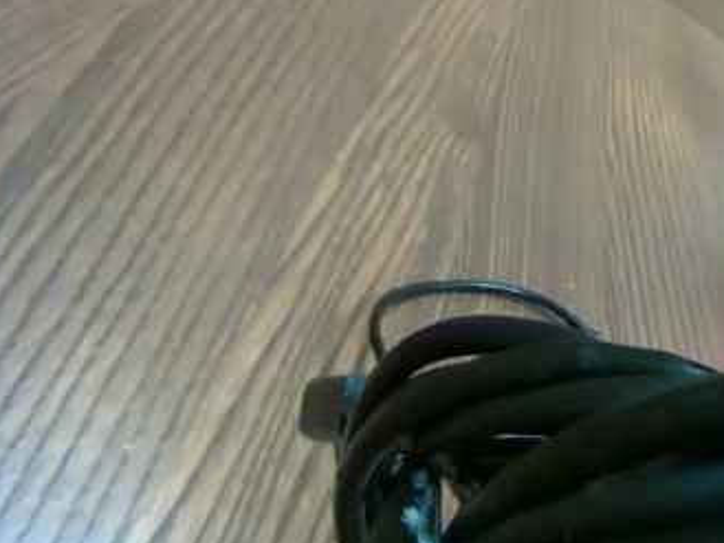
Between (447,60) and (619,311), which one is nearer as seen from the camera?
(619,311)

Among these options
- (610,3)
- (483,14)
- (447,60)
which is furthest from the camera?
(610,3)

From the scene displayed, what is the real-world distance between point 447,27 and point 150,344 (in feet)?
1.137

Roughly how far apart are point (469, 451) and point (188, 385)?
174 mm

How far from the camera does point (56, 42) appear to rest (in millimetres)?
326

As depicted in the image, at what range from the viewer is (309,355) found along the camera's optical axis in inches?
10.85

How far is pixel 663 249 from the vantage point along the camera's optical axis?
1.442ft

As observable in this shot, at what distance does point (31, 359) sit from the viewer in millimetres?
234

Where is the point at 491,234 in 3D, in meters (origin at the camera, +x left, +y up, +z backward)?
(-0.069, 0.020, -0.372)

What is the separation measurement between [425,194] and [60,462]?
0.213 m

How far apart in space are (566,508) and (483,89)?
0.430 m

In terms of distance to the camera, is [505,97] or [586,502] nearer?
[586,502]

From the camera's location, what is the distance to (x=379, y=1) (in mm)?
483

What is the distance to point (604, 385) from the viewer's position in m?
0.080

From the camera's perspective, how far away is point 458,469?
90 mm

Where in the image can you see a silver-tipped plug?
[326, 407]

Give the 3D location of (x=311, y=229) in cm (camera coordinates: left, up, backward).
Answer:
(2.0, 1.8, -31.8)

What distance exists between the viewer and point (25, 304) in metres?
0.245
